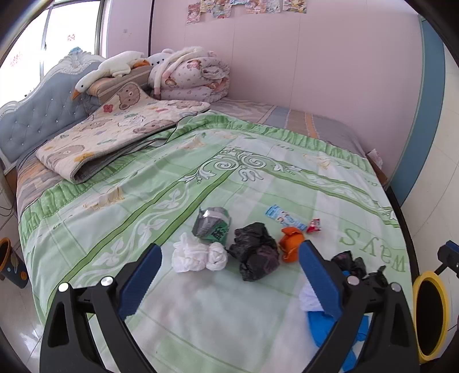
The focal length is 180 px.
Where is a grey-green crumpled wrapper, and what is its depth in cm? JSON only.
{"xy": [211, 222], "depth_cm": 27.8}
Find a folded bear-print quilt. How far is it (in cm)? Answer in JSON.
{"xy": [115, 135], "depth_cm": 58.9}
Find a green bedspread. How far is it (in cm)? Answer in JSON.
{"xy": [229, 178], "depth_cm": 43.9}
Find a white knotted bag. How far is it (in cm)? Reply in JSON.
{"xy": [198, 255], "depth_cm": 23.3}
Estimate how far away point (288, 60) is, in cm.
112.2
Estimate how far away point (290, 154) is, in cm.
58.7
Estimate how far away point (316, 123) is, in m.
1.05
